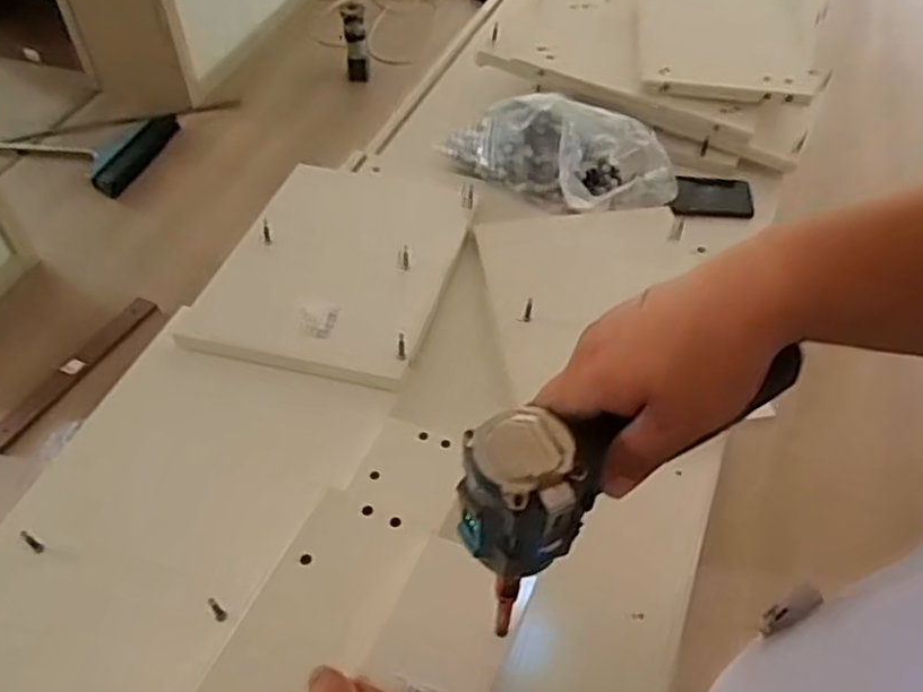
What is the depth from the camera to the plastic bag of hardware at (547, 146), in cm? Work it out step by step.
Edges: (455, 134), (672, 201)
Real span across the line of sight ≈ 29.4 cm
Span in pixels = √((672 − 455)² + (201 − 134)²) = 227 px
Focal length ≈ 760 px
Depth = focal length × real span / span in pixels = 760 × 29.4 / 227 = 98.4 cm
